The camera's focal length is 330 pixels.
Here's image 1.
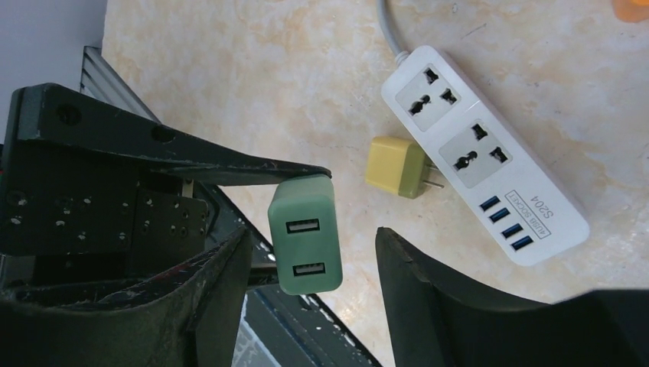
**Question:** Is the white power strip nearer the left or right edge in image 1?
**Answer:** Right

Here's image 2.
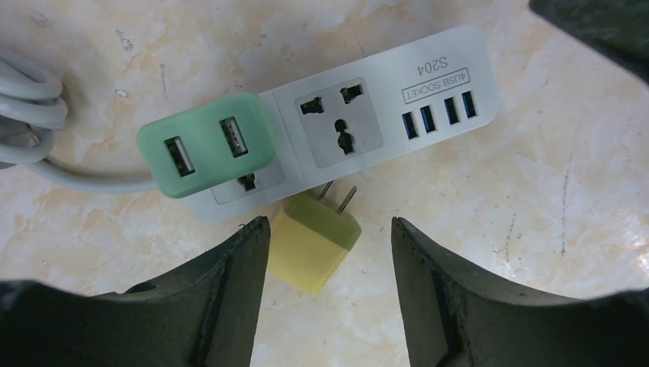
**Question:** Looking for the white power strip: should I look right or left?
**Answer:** Right

